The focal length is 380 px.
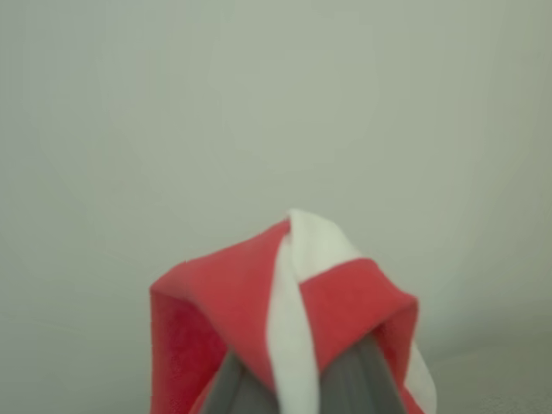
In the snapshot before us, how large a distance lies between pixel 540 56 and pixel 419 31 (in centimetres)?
21.4

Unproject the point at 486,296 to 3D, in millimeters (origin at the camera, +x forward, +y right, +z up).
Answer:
(728, 417, -176)

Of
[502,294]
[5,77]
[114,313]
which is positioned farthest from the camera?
[502,294]

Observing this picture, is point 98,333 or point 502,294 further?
point 502,294

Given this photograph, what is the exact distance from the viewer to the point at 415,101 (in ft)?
1.956

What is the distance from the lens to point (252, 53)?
0.543m

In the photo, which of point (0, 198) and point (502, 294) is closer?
point (0, 198)

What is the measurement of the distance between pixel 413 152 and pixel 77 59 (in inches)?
19.07

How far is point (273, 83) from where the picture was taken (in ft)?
1.826

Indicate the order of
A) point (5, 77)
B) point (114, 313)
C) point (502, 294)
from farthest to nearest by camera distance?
point (502, 294) → point (114, 313) → point (5, 77)

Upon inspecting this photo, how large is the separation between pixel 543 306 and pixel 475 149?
1.324 ft

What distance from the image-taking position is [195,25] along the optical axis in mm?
523

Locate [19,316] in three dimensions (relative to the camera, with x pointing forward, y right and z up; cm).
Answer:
(56.4, -38.1, -16.3)

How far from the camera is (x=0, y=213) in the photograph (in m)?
0.525

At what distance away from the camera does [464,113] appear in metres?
0.615

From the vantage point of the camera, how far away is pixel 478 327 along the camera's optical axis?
74.7 centimetres

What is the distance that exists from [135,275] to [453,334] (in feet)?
2.011

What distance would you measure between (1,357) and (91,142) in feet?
1.188

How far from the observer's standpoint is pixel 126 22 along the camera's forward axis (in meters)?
0.507

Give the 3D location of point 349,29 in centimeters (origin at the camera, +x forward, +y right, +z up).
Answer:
(55.4, 10.2, 23.9)

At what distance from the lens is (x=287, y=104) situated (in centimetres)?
56.8

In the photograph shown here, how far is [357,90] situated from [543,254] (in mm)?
502
